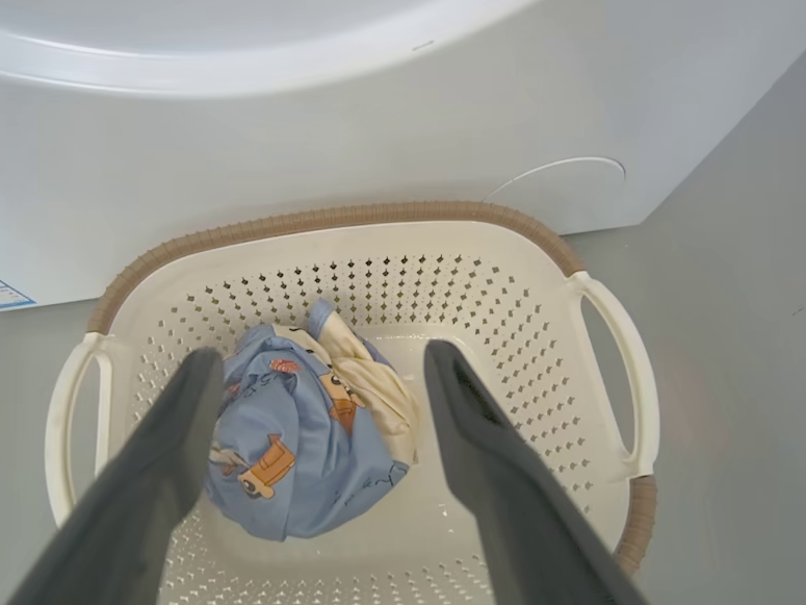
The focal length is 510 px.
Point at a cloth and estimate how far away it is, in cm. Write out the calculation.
Location: (304, 470)
Opposite edges: (210, 496), (346, 389)
Span in the image = √((346 - 210)² + (496 - 389)²) = 173 px
True span ≈ 10.3 cm
Depth = focal length · true span / span in the image = 510 · 10.3 / 173 = 30.4 cm
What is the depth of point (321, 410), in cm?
29.8
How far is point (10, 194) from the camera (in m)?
0.276
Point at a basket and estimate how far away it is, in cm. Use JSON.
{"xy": [457, 272], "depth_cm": 34.0}
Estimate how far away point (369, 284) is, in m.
0.362
